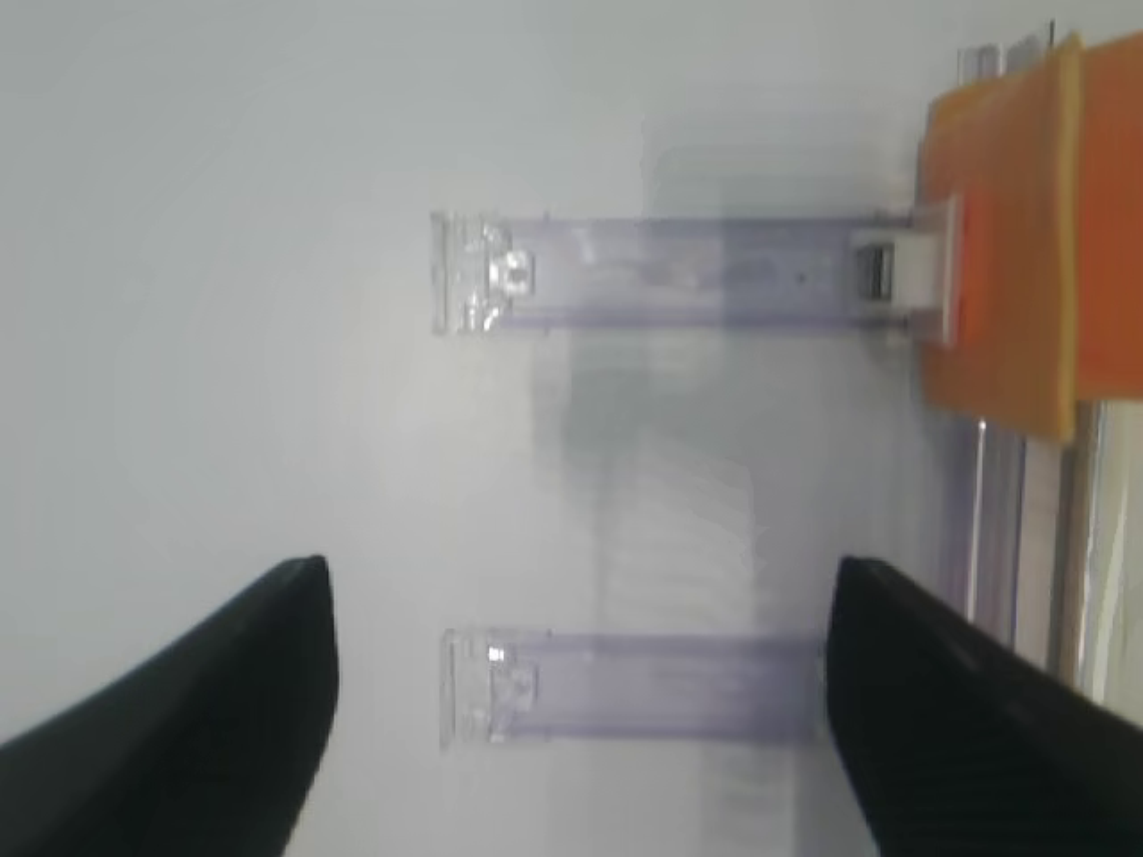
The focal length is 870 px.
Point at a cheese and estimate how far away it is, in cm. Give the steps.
Location: (1009, 234)
Edge pixels: (1031, 66), (1031, 434)
Size in pixels = 434 - 66 = 368 px
Real size ≈ 8.3 cm
Distance from the camera = focal length * real size / size in pixels = 870 * 8.3 / 368 = 19.6 cm
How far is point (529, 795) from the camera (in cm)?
30.8
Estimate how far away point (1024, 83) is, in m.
0.203
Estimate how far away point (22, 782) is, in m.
0.068
